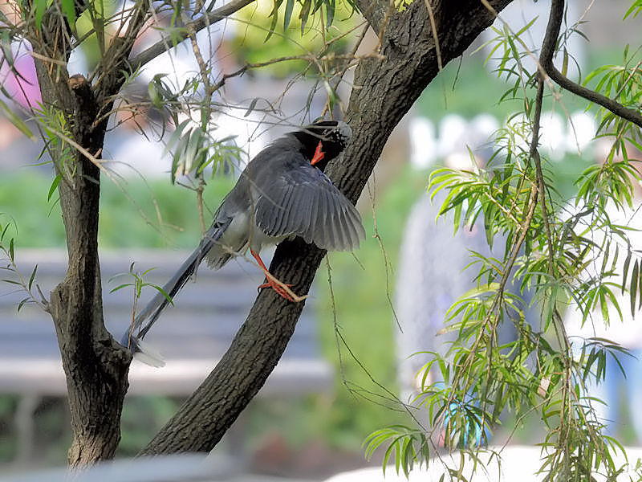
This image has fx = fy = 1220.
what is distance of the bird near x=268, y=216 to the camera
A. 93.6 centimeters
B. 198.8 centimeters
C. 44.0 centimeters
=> B.
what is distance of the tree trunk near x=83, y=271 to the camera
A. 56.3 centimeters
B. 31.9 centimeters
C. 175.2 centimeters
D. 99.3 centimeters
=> C.
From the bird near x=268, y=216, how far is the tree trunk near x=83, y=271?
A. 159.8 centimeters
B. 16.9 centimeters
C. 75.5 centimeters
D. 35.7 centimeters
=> D.
